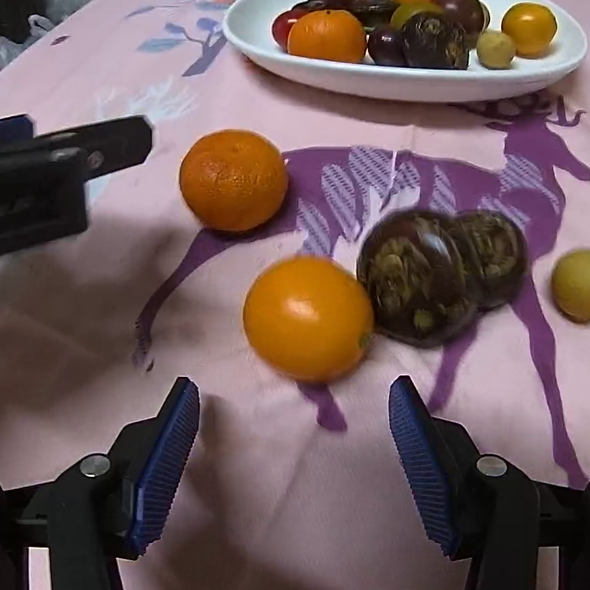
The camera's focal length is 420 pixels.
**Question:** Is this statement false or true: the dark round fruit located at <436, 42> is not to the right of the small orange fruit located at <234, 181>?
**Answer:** False

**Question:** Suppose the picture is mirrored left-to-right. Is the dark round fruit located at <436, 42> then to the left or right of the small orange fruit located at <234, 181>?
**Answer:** Left

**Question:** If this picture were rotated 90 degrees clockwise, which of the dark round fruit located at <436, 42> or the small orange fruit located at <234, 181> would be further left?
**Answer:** The small orange fruit

